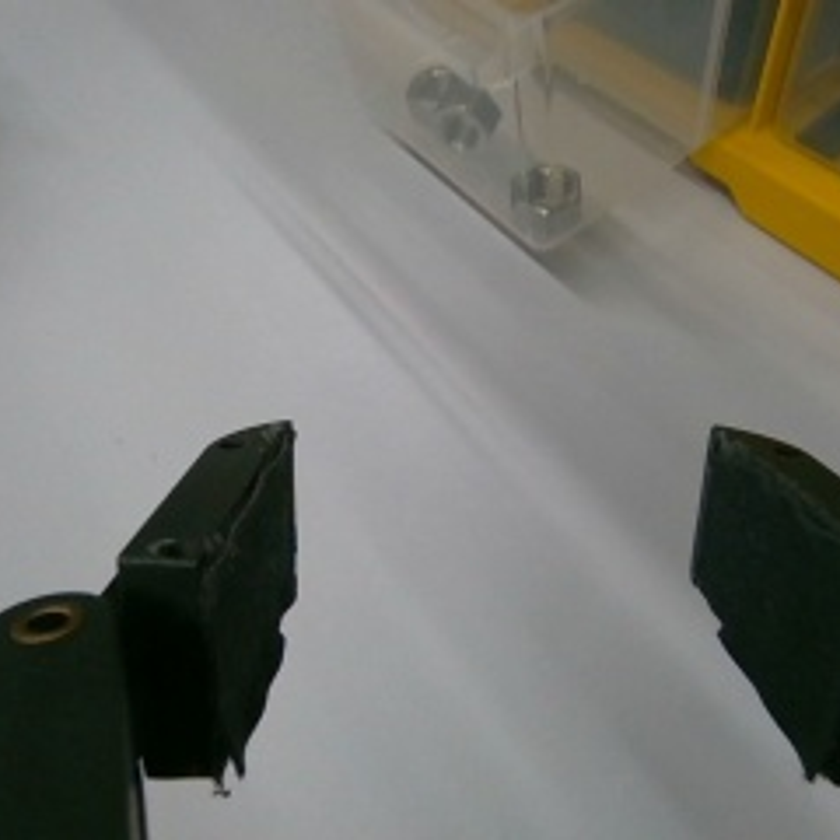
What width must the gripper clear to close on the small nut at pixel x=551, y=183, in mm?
21 millimeters
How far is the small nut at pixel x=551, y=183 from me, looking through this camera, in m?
0.233 meters
